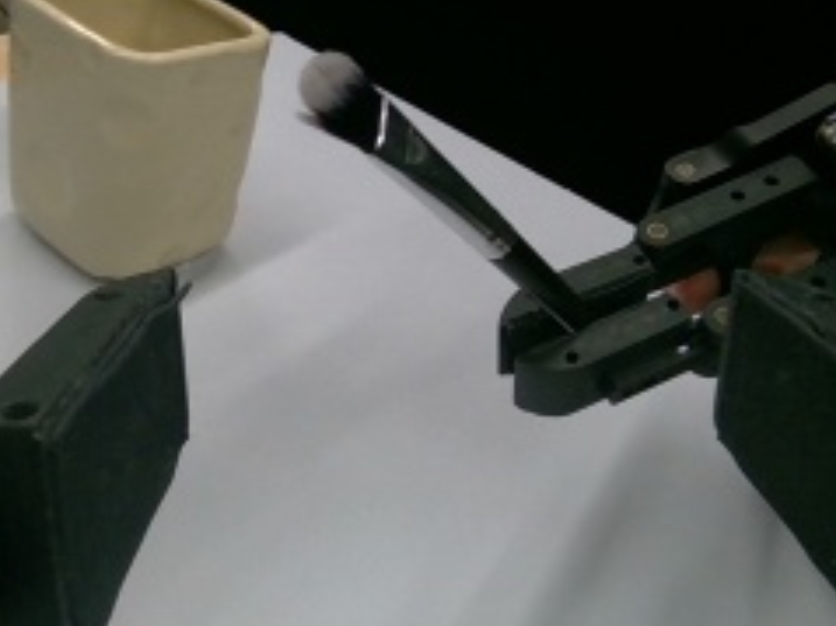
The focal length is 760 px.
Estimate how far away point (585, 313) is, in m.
0.174
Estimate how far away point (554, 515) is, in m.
0.290
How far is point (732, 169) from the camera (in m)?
0.195
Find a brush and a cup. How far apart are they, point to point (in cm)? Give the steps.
Brush: at (424, 169), depth ≈ 11.8 cm
Cup: at (131, 117), depth ≈ 27.6 cm
Gap across the image ≈ 10.4 cm
Depth gap = 27.6 − 11.8 = 15.8 cm
Straight-line distance = √(gap across the image² + depth gap²) = √(10.4² + 15.8²) = 18.9 cm
